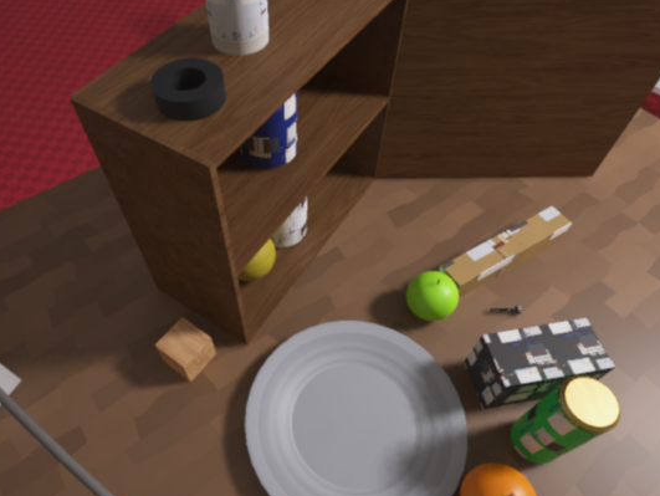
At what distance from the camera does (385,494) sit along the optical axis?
20.12 inches

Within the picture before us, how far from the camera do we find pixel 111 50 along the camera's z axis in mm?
2523

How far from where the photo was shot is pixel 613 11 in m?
0.604

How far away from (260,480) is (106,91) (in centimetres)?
41.4

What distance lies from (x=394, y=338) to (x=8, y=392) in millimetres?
484

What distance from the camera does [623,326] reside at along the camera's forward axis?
0.662 metres

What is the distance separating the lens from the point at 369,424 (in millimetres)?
558

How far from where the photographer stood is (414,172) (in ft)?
2.601

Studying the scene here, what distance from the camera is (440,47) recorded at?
62.3 cm

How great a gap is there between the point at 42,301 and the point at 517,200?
0.727m

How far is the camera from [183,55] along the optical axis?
44.9cm

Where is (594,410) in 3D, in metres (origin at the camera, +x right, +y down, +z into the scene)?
(0.238, 0.149, 0.452)

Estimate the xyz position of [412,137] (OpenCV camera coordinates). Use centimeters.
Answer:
(11.9, -16.3, 73.5)

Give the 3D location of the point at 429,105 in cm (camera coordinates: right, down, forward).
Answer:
(13.5, -19.7, 69.1)

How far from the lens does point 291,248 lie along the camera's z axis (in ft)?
2.306
